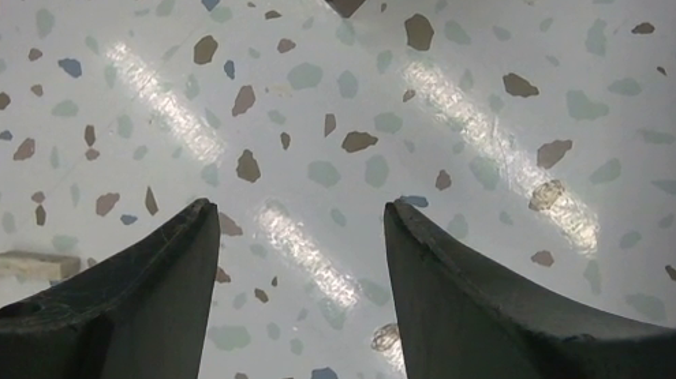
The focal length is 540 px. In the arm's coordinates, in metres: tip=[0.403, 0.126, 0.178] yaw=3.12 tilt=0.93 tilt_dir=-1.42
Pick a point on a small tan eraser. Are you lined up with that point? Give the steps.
Small tan eraser: at (34, 266)
Where the gripper would land if lowered vertically: (366, 185)
Offset right in the picture ≈ -0.211 m
Offset up in the picture ≈ -0.053 m
Picture right, in the arm's axes = (cos(yaw), sin(yaw)) = (cos(3.12), sin(3.12)) = (-1.000, 0.022)
Picture up, in the arm's axes = (-sin(yaw), cos(yaw)) = (-0.022, -1.000)
Move = offset right * picture right + offset up * picture up = -0.211 * (-1.000, 0.022) + (-0.053) * (-0.022, -1.000) = (0.212, 0.048) m
New position = tip + move = (0.403, 0.126) + (0.212, 0.048) = (0.615, 0.174) m
Distance to move = sqrt(0.212^2 + 0.048^2) = 0.217 m
Lined up (within 0.02 m)? 0.217 >= 0.02, so no
